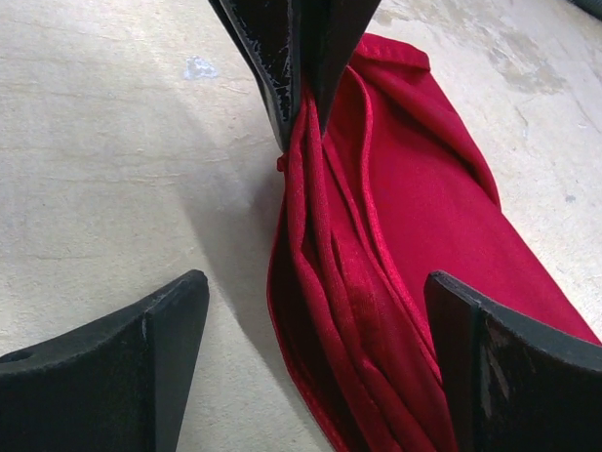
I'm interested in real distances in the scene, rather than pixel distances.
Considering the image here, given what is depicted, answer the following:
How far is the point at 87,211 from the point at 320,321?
0.095m

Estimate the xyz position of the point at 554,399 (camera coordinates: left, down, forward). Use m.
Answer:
(-0.041, 0.028, 0.066)

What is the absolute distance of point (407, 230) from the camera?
18.5 centimetres

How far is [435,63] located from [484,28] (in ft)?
0.314

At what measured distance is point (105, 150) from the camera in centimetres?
17.4

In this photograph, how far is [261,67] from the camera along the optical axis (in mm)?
121

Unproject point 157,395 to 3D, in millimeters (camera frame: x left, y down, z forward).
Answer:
(35, 42, 105)

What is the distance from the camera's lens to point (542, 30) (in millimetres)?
384

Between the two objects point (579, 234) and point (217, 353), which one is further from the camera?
point (579, 234)

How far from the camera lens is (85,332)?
0.093m

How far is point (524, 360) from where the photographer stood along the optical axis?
0.251ft

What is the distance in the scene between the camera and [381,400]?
136 mm

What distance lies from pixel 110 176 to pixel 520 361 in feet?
0.506

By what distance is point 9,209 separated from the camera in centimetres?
15.0

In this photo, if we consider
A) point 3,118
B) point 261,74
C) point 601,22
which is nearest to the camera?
point 261,74

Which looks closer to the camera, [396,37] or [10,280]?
[10,280]

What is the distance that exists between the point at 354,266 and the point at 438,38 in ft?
0.777

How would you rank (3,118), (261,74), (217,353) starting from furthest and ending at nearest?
(3,118), (217,353), (261,74)

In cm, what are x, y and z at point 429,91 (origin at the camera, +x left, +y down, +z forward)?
(-7.1, -7.4, 23.1)

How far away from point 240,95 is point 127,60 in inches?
2.13

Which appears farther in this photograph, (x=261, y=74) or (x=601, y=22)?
(x=601, y=22)

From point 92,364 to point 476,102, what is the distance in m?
0.280

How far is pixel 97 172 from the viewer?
0.168m
